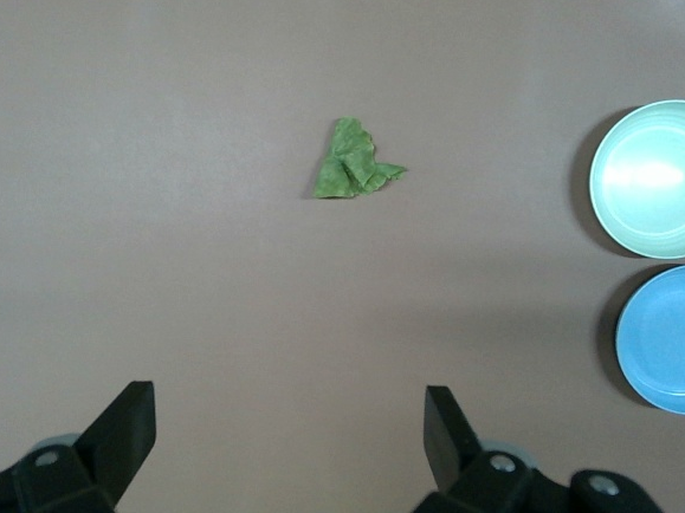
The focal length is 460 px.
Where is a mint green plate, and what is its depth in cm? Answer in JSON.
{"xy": [643, 164], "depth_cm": 58.3}
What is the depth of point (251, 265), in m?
0.622
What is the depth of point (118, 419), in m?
0.128
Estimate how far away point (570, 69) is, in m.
0.588
